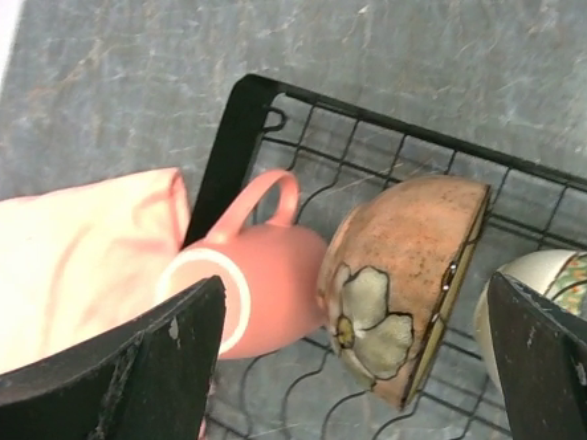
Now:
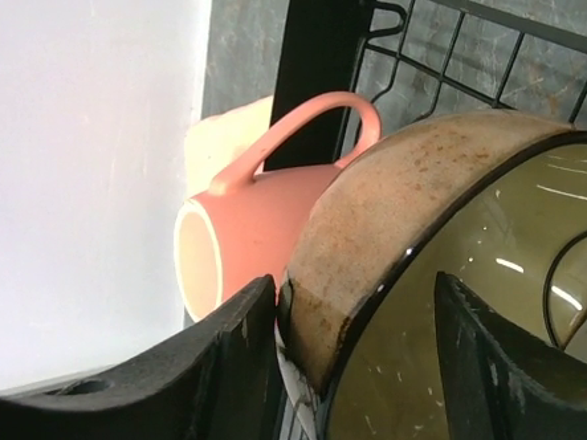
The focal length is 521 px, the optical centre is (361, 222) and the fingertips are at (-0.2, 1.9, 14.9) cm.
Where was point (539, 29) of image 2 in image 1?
[422, 133]
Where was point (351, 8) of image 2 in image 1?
[258, 109]
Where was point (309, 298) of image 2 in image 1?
[408, 272]
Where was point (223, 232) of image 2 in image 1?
[245, 270]
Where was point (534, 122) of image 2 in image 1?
[473, 180]
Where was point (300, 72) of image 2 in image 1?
[225, 154]
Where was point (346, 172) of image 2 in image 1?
[388, 208]
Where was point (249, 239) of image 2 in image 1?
[262, 277]
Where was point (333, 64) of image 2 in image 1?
[242, 149]
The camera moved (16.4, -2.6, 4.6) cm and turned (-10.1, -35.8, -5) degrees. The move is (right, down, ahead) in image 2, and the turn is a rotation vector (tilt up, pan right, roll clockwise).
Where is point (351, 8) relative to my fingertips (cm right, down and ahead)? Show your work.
In image 1: (258, 109)
Lens distortion: small
Corrected for the turn = (258, 109) rotated by (10.1, 35.8, 5) degrees = (622, -4)
Disparity in x = 622 - 351 = 271 px
Pixels from centre = 622 - 361 = 261 px
Depth = (focal length * move right - pixels from centre * move ahead) / disparity = (521 * 16.4 - 261 * 4.6) / 271 = (8544.4 - 1200.6) / 271 = 7343.8 / 271 = 27.1 cm
Right of the camera = (x - centre x) * depth / focal length = (351 - 361) * 27.1 / 521 = -0.5 cm
Down from the camera = (y - centre y) * depth / focal length = (8 - 222) * 27.1 / 521 = -11.1 cm
From the fingertips = (right, down, depth) - fingertips = (-0.5, -11.1, 27.1) - (-0.2, 1.9, 14.9) = (-0.3, -13.0, 12.2) cm
Between the fingers? no
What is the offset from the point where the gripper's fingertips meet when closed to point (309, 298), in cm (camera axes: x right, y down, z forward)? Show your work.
In image 1: (408, 272)
Lens distortion: small
Corrected for the turn = (408, 272) rotated by (10.1, 35.8, 5) degrees = (811, 201)
Disparity in x = 811 - 309 = 502 px
Pixels from centre = 811 - 361 = 450 px
Depth = (focal length * move right - pixels from centre * move ahead) / disparity = (521 * 16.4 - 450 * 4.6) / 502 = (8544.4 - 2070) / 502 = 6474.4 / 502 = 12.9 cm
Right of the camera = (x - centre x) * depth / focal length = (309 - 361) * 12.9 / 521 = -1.3 cm
Down from the camera = (y - centre y) * depth / focal length = (298 - 222) * 12.9 / 521 = 1.9 cm
From the fingertips = (right, down, depth) - fingertips = (-1.3, 1.9, 12.9) - (-0.2, 1.9, 14.9) = (-1.1, 0.0, -2.0) cm
Between the fingers? maybe
